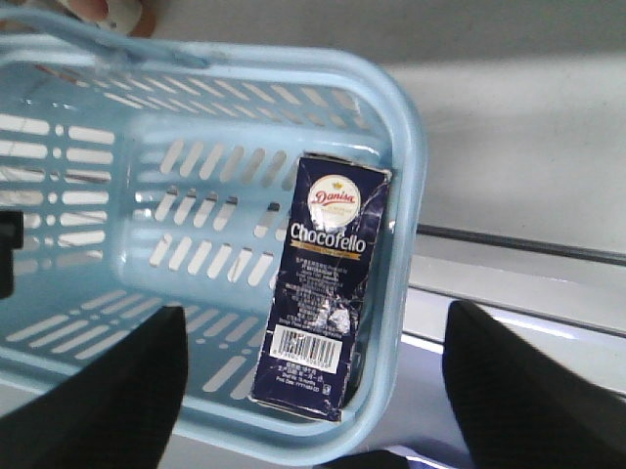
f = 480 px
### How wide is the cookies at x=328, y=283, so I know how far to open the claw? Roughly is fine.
39 millimeters

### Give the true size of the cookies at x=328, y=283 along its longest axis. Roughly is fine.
113 millimeters

